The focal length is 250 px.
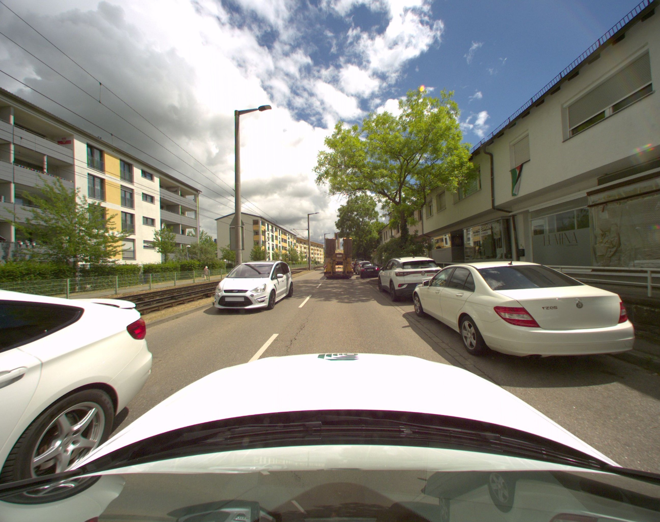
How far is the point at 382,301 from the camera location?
9.02m

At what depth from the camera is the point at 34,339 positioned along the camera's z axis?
161 centimetres

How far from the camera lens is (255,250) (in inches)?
2221

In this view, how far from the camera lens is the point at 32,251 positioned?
50.5 feet

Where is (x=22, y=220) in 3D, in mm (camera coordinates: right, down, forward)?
(-22259, -2752, 17577)

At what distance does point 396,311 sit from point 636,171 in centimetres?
760

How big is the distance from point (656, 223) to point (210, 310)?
12.5 m

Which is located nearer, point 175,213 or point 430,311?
point 430,311

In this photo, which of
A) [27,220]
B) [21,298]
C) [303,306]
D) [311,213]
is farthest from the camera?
[311,213]

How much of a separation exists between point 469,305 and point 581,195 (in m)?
8.00

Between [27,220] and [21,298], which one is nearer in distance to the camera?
[21,298]

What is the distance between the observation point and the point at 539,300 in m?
3.14

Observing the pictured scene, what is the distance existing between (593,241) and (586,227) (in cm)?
48

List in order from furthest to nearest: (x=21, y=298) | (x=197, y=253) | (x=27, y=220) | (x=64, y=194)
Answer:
(x=197, y=253), (x=64, y=194), (x=27, y=220), (x=21, y=298)

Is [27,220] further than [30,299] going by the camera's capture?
Yes

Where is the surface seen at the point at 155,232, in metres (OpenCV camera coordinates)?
(-21.90, -3.27, 30.19)

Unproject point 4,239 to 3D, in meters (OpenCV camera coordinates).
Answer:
(-22.56, -1.34, 16.90)

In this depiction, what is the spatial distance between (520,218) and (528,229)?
0.62m

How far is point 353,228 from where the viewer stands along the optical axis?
42831 mm

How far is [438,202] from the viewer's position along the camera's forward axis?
18817mm

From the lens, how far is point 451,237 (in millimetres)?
17804

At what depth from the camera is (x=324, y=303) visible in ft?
29.1

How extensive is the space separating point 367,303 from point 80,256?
21.4m
